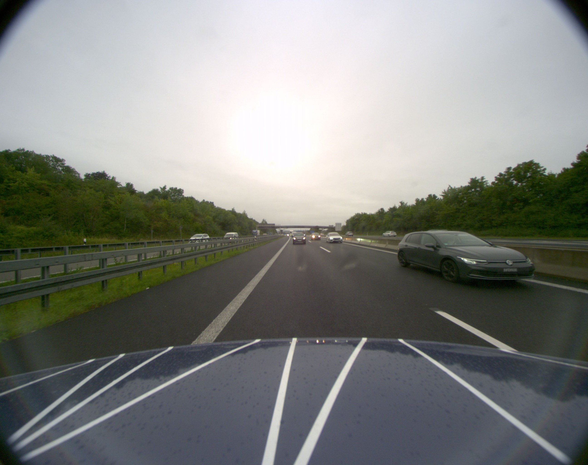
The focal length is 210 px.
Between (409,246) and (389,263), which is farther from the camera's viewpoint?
(389,263)

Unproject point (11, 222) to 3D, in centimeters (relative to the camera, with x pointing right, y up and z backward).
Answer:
(-2214, 96, -1610)

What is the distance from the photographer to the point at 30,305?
12.6ft

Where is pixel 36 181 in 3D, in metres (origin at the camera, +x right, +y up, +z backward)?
(-46.83, 9.63, -37.42)

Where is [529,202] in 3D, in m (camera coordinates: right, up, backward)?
(39.32, 5.42, -34.72)

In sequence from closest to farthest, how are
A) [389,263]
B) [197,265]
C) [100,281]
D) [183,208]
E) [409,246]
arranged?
[100,281] → [409,246] → [389,263] → [197,265] → [183,208]

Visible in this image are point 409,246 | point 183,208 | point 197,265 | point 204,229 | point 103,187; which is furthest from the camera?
point 204,229

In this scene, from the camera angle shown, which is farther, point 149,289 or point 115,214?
point 115,214

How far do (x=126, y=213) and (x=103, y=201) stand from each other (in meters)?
4.97

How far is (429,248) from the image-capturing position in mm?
6931

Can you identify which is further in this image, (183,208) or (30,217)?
(183,208)

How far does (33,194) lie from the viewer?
117ft

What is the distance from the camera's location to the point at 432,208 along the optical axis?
5246 cm

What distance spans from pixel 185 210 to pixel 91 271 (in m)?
60.9

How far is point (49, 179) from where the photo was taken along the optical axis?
41.6 meters

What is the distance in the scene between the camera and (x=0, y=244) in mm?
15096

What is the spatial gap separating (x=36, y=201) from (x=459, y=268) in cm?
5675

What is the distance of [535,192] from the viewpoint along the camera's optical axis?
32672mm

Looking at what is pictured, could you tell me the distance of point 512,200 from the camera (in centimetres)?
3587

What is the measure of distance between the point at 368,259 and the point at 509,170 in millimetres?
44738

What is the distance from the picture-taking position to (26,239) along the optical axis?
54.9 ft

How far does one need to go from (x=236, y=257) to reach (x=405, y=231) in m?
59.0

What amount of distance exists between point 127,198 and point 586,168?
7503cm
